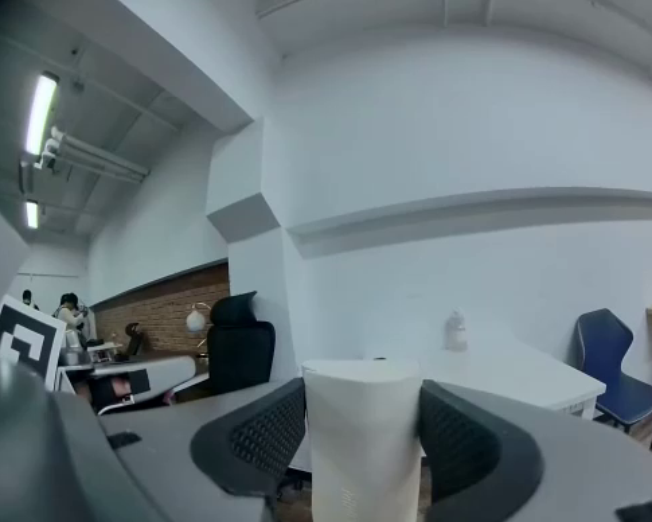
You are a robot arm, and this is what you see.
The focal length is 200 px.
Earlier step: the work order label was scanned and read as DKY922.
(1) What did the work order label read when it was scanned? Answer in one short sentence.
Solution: The work order label read DKY922.
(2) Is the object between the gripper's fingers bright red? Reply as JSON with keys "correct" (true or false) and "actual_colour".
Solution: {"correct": false, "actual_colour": "white"}
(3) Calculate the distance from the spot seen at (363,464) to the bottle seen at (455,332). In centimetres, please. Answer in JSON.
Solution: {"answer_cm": 94.2}
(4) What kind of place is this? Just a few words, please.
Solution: An indoor office or workshop
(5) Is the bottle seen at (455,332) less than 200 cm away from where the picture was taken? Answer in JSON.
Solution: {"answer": true}
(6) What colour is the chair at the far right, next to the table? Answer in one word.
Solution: Blue
